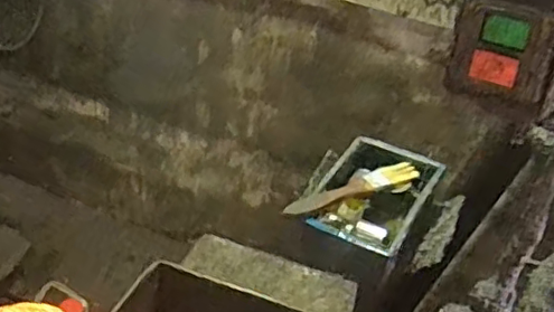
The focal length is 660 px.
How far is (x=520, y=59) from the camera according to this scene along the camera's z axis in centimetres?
34.3

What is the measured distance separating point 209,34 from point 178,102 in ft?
0.775

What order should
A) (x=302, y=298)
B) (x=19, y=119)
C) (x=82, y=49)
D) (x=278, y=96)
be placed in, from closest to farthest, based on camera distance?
(x=302, y=298), (x=278, y=96), (x=82, y=49), (x=19, y=119)

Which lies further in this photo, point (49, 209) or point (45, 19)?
point (49, 209)

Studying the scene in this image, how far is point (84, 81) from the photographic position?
1.787 metres

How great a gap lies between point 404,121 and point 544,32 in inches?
43.93

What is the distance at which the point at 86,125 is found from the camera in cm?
189.0

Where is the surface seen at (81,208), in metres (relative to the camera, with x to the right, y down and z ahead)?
(-0.608, 0.163, 2.004)

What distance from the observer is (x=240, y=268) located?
1.123m

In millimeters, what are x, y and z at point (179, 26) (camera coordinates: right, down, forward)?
(-230, -307, 1540)

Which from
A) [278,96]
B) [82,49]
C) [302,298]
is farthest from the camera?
[82,49]

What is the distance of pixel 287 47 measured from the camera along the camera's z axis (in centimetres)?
145.1

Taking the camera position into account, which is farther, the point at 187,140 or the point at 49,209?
the point at 49,209

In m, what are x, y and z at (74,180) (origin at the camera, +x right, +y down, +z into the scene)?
(-0.626, 0.076, 1.996)

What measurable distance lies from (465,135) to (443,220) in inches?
29.75

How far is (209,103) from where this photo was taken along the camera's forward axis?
5.342 feet

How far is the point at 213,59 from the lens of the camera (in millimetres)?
1544

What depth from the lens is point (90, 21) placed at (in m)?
1.654

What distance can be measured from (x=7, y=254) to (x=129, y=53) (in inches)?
23.08

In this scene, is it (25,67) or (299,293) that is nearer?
(299,293)

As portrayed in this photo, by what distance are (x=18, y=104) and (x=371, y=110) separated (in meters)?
1.109

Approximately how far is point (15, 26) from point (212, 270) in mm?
531

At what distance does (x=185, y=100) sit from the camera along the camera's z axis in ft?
5.448
